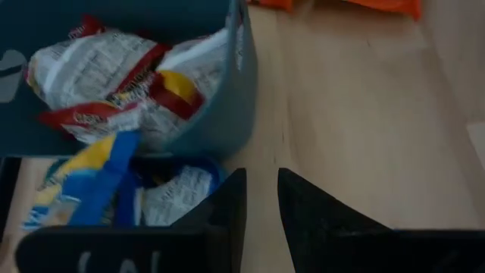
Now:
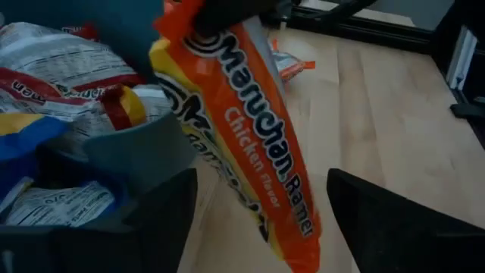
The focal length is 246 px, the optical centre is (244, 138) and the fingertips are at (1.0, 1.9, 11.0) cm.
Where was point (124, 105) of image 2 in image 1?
[172, 88]
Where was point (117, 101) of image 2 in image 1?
[163, 88]
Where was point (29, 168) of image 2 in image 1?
[135, 180]
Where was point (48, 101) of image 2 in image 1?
[110, 117]
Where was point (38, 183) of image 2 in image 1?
[146, 185]
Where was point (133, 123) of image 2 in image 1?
[191, 102]
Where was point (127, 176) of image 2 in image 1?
[209, 150]
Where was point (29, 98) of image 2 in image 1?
[95, 123]
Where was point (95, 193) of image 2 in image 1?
[193, 176]
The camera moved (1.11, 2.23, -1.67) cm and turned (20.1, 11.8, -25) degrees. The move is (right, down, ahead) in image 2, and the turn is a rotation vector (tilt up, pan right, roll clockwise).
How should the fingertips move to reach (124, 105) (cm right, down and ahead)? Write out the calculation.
In image 1: (172, 88)
Lens distortion: small
Corrected for the turn = (172, 88) rotated by (-20.1, -11.8, 25) degrees = (128, 134)
Shift in y = 134 − 105 = 29 px
Pixels from centre = 134 − 138 = -4 px
Depth = (focal length × move down − pixels from centre × move ahead) ÷ shift = (246 × 2.23 − (-4) × (-1.67)) ÷ 29 = (548.58 − 6.68) ÷ 29 = 541.9 ÷ 29 = 18.7 cm
Right of the camera = (x − centre x) × depth ÷ focal length = (124 − 244) × 18.7 ÷ 246 = -9.1 cm
Down from the camera = (y − centre y) × depth ÷ focal length = (105 − 138) × 18.7 ÷ 246 = -2.5 cm
Offset = (right, down, depth) − fingertips = (-9.1, -2.5, 18.7) − (1.0, 1.9, 11.0) = (-10.1, -4.4, 7.7) cm
Between the fingers? no
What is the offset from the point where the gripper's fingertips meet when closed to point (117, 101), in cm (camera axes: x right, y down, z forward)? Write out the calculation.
In image 1: (163, 88)
Lens distortion: small
Corrected for the turn = (163, 88) rotated by (-20.1, -11.8, 25) degrees = (120, 130)
Shift in y = 130 − 101 = 29 px
Pixels from centre = 130 − 138 = -8 px
Depth = (focal length × move down − pixels from centre × move ahead) ÷ shift = (246 × 2.23 − (-8) × (-1.67)) ÷ 29 = (548.58 − 13.36) ÷ 29 = 535.22 ÷ 29 = 18.5 cm
Right of the camera = (x − centre x) × depth ÷ focal length = (117 − 244) × 18.5 ÷ 246 = -9.6 cm
Down from the camera = (y − centre y) × depth ÷ focal length = (101 − 138) × 18.5 ÷ 246 = -2.8 cm
Offset = (right, down, depth) − fingertips = (-9.6, -2.8, 18.5) − (1.0, 1.9, 11.0) = (-10.6, -4.7, 7.5) cm
Between the fingers? no
